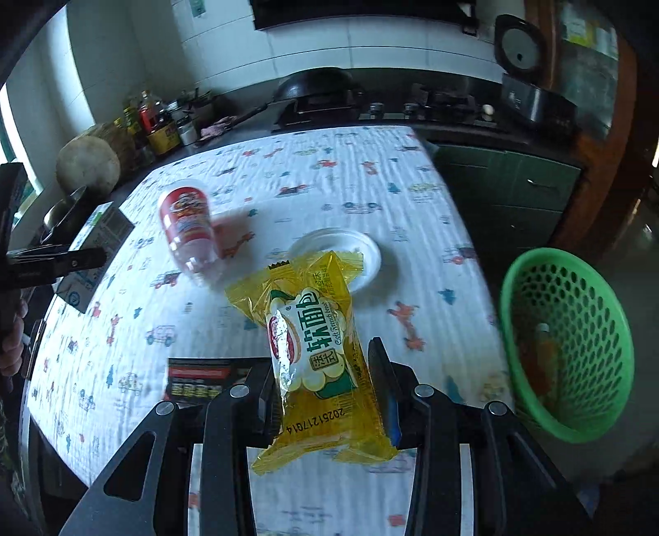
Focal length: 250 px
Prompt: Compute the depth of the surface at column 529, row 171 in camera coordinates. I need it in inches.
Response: 22.7 in.

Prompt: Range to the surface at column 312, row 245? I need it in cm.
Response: 28.4 cm.

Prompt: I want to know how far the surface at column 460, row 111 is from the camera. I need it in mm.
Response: 657 mm.

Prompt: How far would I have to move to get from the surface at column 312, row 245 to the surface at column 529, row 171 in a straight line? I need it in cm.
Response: 79.9 cm.

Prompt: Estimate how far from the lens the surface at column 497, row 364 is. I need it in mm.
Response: 181 mm.

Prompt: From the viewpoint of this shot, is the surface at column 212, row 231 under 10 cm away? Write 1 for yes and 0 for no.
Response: 0

